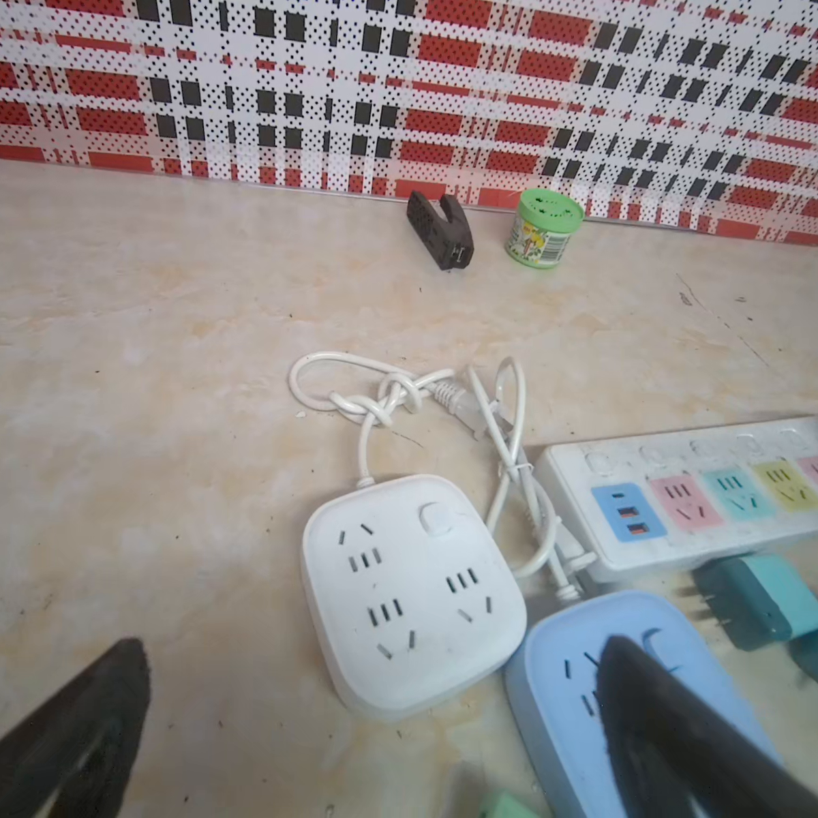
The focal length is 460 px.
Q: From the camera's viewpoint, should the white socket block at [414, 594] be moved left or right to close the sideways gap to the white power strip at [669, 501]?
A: right
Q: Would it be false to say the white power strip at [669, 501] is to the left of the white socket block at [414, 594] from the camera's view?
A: yes
